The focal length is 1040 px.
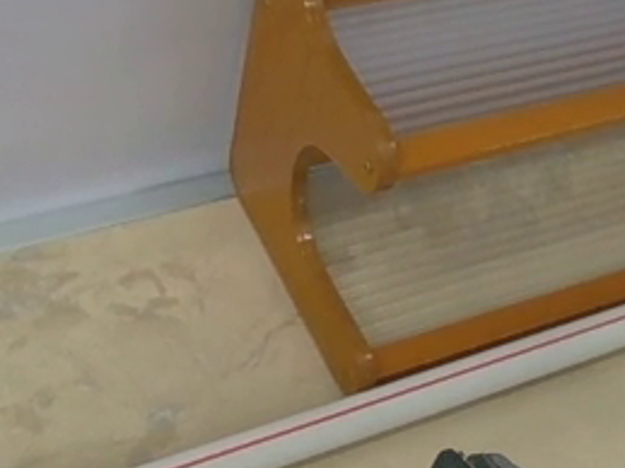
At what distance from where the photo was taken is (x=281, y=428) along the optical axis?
1.843 ft

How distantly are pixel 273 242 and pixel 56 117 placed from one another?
151 millimetres

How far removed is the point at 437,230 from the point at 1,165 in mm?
282

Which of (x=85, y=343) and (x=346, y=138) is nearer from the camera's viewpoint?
(x=346, y=138)

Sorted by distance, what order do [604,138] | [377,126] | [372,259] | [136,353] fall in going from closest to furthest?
1. [377,126]
2. [136,353]
3. [372,259]
4. [604,138]

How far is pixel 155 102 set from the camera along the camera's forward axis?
62.7 centimetres

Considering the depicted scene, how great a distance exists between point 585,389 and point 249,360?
20.7 centimetres

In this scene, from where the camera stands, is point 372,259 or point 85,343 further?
point 372,259

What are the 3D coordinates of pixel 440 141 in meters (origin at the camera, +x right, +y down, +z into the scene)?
(0.064, -0.046, 0.526)

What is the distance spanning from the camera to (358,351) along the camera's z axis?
0.591 meters

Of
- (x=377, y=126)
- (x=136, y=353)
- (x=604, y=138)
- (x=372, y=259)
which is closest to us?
(x=377, y=126)

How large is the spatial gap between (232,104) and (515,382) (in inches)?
9.59

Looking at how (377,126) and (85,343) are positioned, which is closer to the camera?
(377,126)

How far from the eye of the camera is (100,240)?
65.2 centimetres

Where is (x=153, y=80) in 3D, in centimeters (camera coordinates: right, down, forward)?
(-9.3, -8.8, 61.2)

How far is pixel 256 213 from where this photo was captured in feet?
2.189

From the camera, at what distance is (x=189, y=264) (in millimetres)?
651

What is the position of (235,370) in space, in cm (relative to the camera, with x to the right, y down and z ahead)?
(-4.6, 8.1, 61.0)

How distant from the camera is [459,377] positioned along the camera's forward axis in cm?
60.0

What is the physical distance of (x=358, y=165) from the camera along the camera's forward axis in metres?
0.526

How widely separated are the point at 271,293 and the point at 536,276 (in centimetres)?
17.7

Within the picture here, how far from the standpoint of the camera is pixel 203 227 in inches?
26.40

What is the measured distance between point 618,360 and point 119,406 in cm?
31.0
